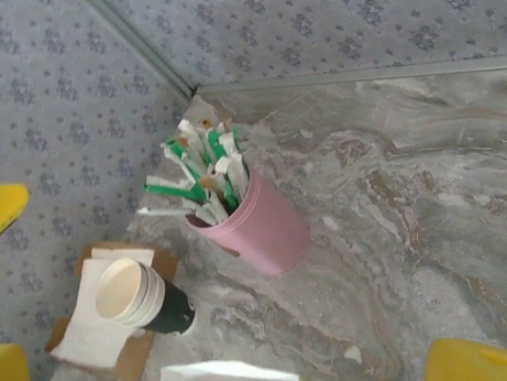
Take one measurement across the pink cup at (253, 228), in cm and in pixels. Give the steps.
True span ≈ 10.3 cm
Edge pixels: (231, 250), (286, 198)
Span in the image = √((286 - 231)² + (250 - 198)²) = 76 px
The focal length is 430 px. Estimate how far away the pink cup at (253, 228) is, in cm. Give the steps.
Depth = focal length · true span / span in the image = 430 · 10.3 / 76 = 58.3 cm
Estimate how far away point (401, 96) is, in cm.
63.7
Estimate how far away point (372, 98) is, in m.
0.67
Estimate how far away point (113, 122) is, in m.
0.90
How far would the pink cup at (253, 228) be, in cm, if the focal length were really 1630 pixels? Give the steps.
Depth = focal length · true span / span in the image = 1630 · 10.3 / 76 = 220.9 cm
